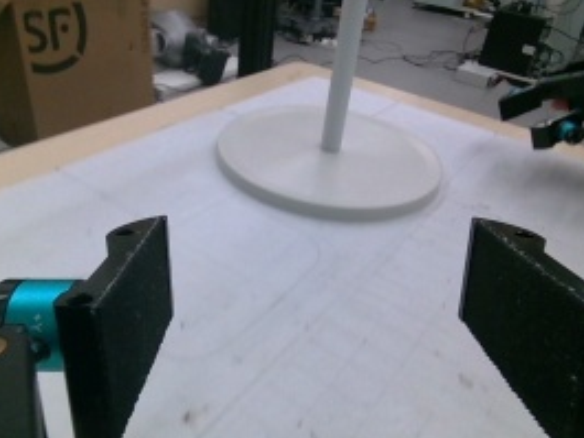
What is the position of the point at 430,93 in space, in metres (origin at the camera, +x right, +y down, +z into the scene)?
(0.777, -0.706, 2.734)

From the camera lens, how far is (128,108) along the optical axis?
1.840 meters

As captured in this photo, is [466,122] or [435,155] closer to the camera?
[435,155]

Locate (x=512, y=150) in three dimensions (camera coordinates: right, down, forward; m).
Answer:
(0.239, -0.074, 0.530)

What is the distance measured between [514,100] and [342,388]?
0.355 metres

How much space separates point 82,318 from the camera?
6.8 cm

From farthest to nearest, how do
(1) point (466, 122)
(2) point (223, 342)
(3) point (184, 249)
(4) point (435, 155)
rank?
(1) point (466, 122)
(4) point (435, 155)
(3) point (184, 249)
(2) point (223, 342)

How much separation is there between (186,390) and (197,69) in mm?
2387

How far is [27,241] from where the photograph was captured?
308 mm

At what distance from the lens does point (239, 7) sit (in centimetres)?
305.4

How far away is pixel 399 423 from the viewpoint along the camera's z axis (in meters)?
0.231

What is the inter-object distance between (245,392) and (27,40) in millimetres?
1548

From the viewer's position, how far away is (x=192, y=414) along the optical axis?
0.722ft

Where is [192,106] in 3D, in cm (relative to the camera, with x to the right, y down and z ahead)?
(-11.3, -12.7, 53.8)

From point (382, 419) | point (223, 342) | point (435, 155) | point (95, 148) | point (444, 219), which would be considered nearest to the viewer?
point (382, 419)

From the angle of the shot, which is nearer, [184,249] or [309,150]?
[184,249]

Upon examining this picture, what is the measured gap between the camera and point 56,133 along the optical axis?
63.74 inches

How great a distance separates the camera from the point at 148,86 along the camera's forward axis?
6.190 feet

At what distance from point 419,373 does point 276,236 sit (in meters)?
0.138

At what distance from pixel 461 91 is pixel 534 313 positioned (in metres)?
3.015

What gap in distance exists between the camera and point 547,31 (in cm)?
297.9

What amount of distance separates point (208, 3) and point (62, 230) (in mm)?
3208

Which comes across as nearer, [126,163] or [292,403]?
[292,403]
